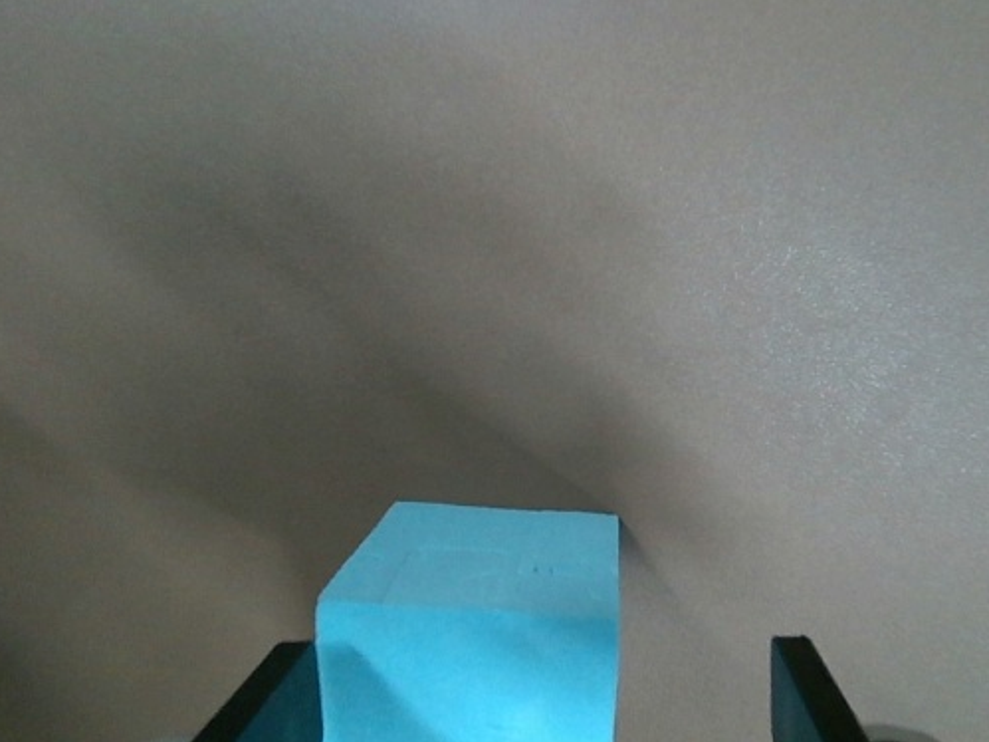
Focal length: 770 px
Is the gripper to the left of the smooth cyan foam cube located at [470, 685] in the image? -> Nope
